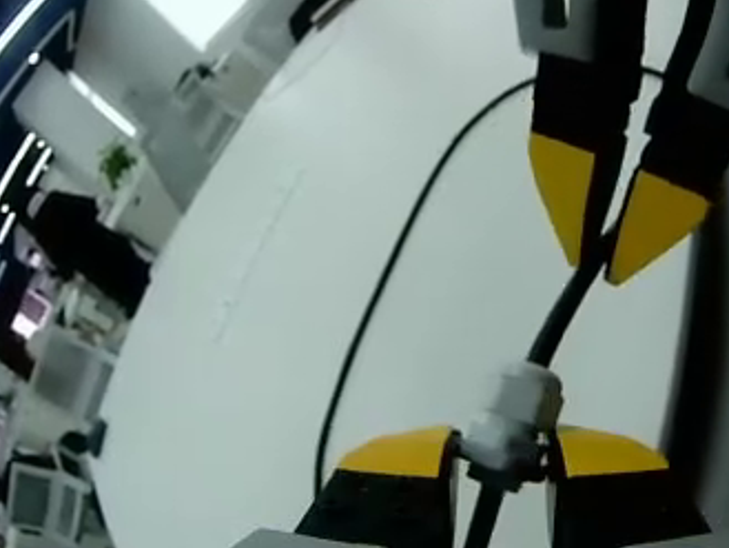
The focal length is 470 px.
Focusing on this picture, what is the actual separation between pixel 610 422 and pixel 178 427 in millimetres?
599

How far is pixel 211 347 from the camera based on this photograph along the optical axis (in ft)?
2.163

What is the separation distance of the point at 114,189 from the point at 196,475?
11.470ft

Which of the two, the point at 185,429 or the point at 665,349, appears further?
the point at 185,429

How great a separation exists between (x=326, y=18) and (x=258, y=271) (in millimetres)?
1001

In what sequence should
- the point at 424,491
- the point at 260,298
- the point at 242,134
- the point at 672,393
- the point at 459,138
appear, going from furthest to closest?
the point at 242,134
the point at 260,298
the point at 459,138
the point at 672,393
the point at 424,491

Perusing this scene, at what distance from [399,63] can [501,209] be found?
1.404 ft

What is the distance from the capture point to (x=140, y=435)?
2.438 ft

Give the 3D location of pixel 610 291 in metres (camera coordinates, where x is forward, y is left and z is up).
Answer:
(0.262, -0.151, -0.014)

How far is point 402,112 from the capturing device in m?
0.587

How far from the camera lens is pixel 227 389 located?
1.861 ft

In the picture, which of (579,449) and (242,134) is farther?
(242,134)

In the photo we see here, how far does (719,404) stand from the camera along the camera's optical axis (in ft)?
0.601

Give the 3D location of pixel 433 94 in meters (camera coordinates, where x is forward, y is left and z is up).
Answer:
(0.551, -0.080, 0.224)

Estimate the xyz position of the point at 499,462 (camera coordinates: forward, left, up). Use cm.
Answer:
(10.2, -2.9, -4.6)

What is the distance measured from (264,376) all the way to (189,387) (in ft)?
0.725

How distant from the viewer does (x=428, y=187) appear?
1.497 feet

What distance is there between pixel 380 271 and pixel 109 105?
5693 millimetres

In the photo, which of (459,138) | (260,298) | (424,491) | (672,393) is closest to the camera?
(424,491)

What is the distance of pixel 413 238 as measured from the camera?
1.428ft

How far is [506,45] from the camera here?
49.5 cm

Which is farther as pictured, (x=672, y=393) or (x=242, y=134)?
(x=242, y=134)

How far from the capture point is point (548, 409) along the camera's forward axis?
0.106m
